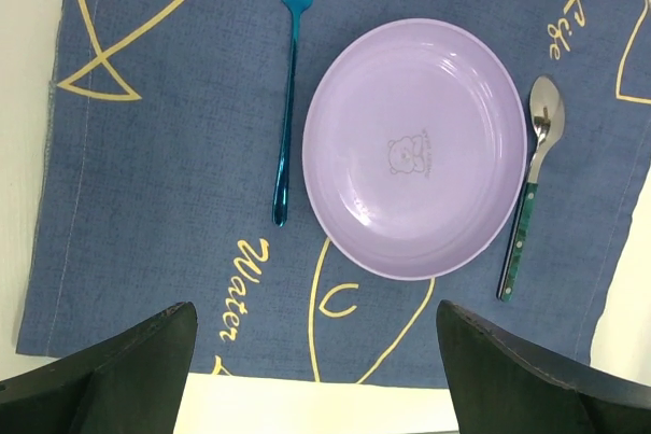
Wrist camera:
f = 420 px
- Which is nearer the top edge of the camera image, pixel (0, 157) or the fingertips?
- pixel (0, 157)
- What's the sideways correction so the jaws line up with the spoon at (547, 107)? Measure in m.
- right 0.210 meters
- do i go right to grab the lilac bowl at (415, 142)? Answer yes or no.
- yes
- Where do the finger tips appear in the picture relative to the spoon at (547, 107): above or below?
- below
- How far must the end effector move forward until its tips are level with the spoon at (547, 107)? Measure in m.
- 0.270 meters
